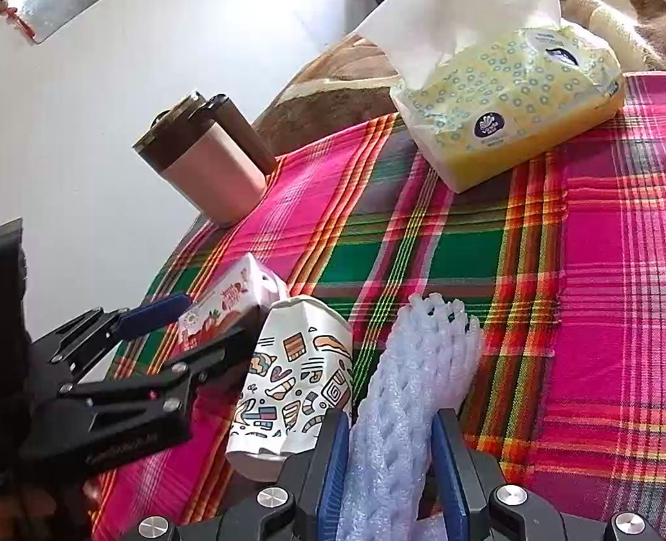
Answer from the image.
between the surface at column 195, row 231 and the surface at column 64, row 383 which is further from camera surface at column 195, row 231
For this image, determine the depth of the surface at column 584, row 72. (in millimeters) 172
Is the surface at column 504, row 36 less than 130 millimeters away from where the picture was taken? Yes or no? no
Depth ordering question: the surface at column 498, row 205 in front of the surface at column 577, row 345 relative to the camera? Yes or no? no
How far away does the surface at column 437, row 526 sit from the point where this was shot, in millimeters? 95
